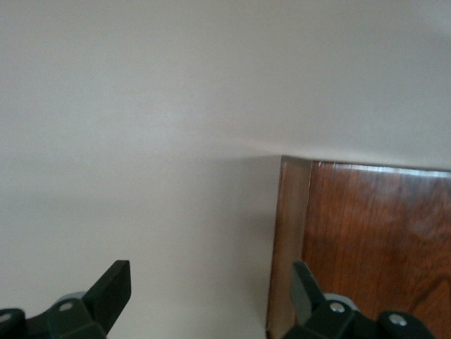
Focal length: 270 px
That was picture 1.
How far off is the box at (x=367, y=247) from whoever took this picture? I'd say 29.8 cm.
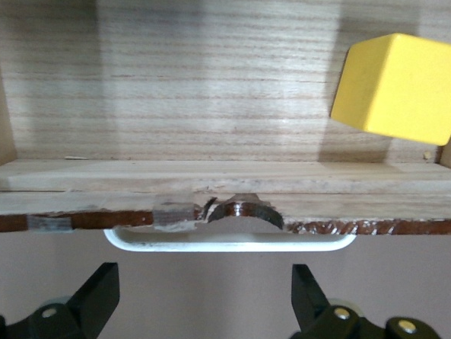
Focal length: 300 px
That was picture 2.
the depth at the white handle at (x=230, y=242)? I'd say 19.4 cm.
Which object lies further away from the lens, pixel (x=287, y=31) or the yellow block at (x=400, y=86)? pixel (x=287, y=31)
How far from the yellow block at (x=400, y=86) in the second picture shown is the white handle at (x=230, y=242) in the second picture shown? It's about 13.3 cm.
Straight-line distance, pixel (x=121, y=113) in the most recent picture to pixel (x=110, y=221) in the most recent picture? Somewhere around 8.4 cm.
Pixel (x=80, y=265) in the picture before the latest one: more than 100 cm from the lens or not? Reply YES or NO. NO
